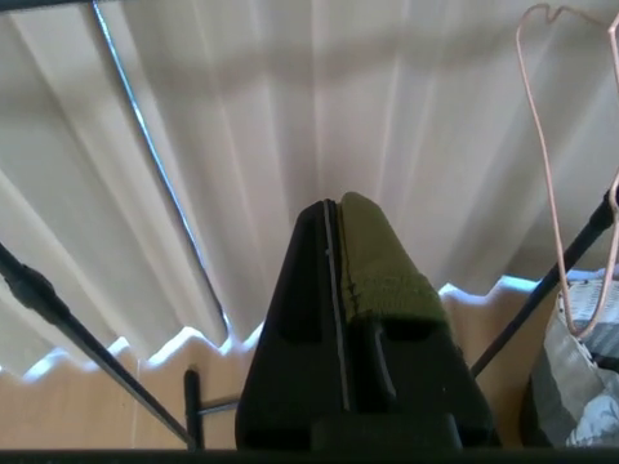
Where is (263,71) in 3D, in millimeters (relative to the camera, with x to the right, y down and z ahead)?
(-63, -217, 565)

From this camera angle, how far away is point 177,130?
24.43 inches

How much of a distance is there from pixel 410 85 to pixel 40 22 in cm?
49.8

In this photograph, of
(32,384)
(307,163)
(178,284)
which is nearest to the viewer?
(307,163)

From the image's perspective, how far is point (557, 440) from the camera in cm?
88.0

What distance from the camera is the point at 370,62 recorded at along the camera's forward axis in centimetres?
60.2

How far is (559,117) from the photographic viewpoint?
749 mm

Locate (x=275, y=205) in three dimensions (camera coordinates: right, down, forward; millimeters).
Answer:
(-68, -52, 808)

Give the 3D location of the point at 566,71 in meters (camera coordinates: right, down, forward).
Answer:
(0.409, -0.257, 0.673)

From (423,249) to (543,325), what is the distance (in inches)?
19.40

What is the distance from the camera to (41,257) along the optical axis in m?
0.844

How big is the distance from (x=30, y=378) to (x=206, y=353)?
1.704 feet

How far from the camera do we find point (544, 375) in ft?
2.964

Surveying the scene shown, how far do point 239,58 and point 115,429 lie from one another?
104.9 cm

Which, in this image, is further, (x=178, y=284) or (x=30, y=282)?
(x=178, y=284)

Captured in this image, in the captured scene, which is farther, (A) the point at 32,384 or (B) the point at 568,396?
(A) the point at 32,384

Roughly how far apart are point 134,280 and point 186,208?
32.9 centimetres

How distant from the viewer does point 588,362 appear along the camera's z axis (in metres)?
0.739

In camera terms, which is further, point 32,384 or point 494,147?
point 32,384

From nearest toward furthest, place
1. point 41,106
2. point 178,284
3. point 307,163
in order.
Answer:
point 41,106 → point 307,163 → point 178,284

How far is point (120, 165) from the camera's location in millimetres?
673

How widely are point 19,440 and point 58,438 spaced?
108mm

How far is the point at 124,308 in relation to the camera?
3.261ft
